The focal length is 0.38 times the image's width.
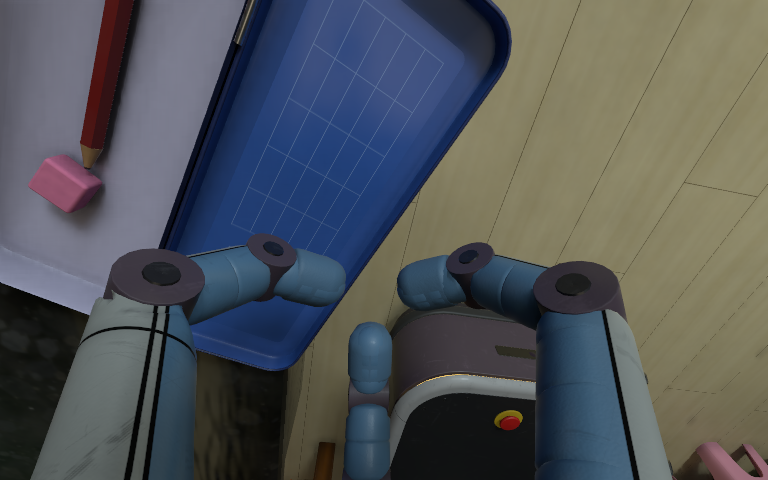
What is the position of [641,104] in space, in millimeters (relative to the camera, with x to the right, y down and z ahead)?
(444, -233, 538)

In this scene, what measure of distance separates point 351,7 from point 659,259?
2.800ft

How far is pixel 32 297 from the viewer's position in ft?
0.574

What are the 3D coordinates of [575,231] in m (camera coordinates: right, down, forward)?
(0.398, -0.018, 0.650)

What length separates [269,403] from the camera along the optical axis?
222mm

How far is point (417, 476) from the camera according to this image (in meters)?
0.609

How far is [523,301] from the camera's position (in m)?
0.080

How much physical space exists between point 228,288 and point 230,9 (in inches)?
4.15

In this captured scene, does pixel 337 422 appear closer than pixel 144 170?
No

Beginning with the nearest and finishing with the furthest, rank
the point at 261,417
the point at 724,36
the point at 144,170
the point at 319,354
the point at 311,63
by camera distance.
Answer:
the point at 311,63 < the point at 144,170 < the point at 261,417 < the point at 724,36 < the point at 319,354

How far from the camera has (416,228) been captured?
63.8 centimetres

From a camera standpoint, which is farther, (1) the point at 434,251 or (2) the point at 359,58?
(1) the point at 434,251

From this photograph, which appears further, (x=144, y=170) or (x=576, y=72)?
(x=576, y=72)

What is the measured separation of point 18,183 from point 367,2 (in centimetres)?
17.6

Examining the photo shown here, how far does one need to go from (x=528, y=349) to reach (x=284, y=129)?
60.1 cm

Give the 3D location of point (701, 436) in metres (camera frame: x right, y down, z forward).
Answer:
(1.025, 0.634, 1.007)

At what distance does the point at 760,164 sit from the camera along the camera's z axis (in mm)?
592

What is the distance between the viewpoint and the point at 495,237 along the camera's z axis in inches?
25.66

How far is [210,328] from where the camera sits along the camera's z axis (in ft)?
0.591

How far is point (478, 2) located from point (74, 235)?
0.692ft

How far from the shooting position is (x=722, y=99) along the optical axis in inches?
21.15

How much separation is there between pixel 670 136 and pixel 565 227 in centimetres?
23.0

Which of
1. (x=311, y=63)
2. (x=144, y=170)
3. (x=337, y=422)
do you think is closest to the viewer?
(x=311, y=63)
